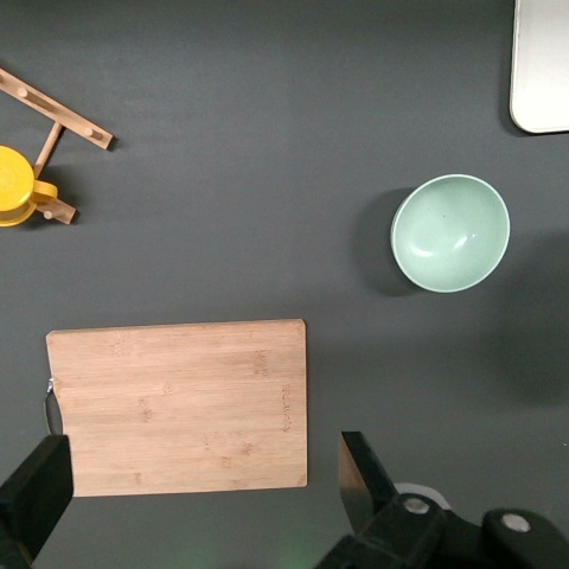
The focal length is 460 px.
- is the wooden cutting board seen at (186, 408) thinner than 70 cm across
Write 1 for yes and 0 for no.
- 1
